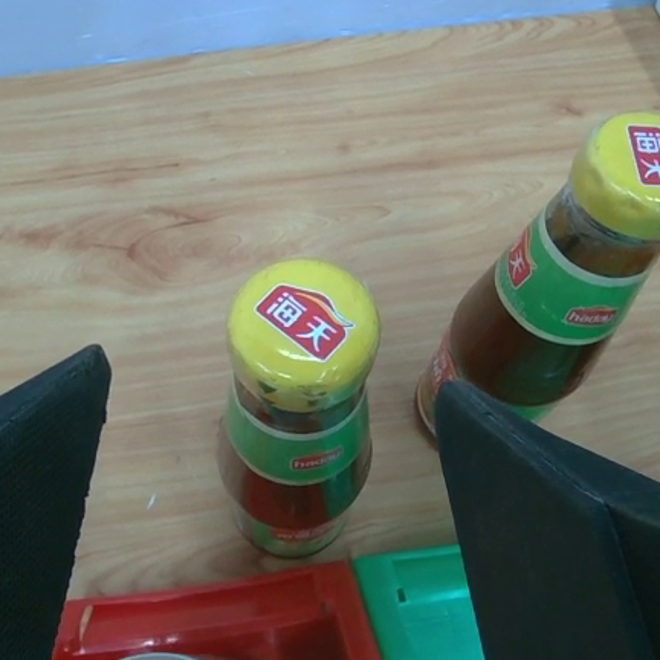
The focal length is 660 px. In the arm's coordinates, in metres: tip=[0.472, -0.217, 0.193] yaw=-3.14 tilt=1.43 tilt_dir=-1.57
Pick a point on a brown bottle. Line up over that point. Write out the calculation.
Brown bottle: pixel (541, 310)
Spot straight below the gripper: (268, 387)
Offset right in the image ~ 0.081 m
Offset up in the image ~ 0.042 m
Image right, in the arm's axes = (cos(yaw), sin(yaw)) = (cos(-3.14), sin(-3.14)) = (-1.000, -0.002)
Image up, in the arm's axes = (-sin(yaw), cos(yaw)) = (0.002, -1.000)
Move = offset right * image right + offset up * image up = 0.081 * (-1.000, -0.002) + 0.042 * (0.002, -1.000) = (-0.081, -0.042) m
Goal = tip + move = (0.472, -0.217) + (-0.081, -0.042) = (0.391, -0.259) m
Length of the move = sqrt((-0.081)**2 + (-0.042)**2) = 0.091 m
Lined up to begin with (within 0.02 m)? 0.091 >= 0.02, so no
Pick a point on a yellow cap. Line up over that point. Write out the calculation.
Yellow cap: pixel (643, 170)
Spot straight below the gripper: (268, 387)
Offset right in the image ~ 0.089 m
Offset up in the image ~ 0.049 m
Image right, in the arm's axes = (cos(yaw), sin(yaw)) = (cos(-3.14), sin(-3.14)) = (-1.000, -0.002)
Image up, in the arm's axes = (-sin(yaw), cos(yaw)) = (0.002, -1.000)
Move = offset right * image right + offset up * image up = 0.089 * (-1.000, -0.002) + 0.049 * (0.002, -1.000) = (-0.089, -0.049) m
Goal = tip + move = (0.472, -0.217) + (-0.089, -0.049) = (0.383, -0.266) m
Length of the move = sqrt((-0.089)**2 + (-0.049)**2) = 0.102 m
Lined up to begin with (within 0.02 m)? 0.102 >= 0.02, so no
